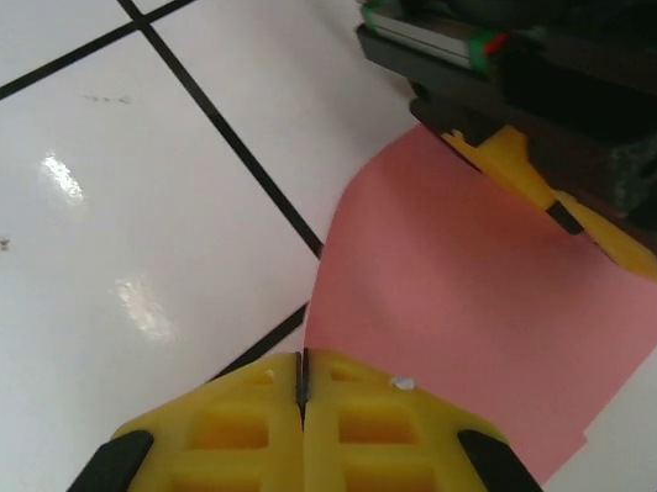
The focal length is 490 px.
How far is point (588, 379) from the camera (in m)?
0.139
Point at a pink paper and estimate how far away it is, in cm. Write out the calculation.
Position in the image: (453, 287)
Endpoints: (335, 217), (613, 394)
Apparent size = sqrt((613 - 335)^2 + (394 - 217)^2) = 330 px
Actual size ≈ 9.5 cm
Depth = focal length * actual size / apparent size = 490 * 9.5 / 330 = 14.1 cm
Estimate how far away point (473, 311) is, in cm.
14.0
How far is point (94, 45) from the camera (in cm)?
14.5
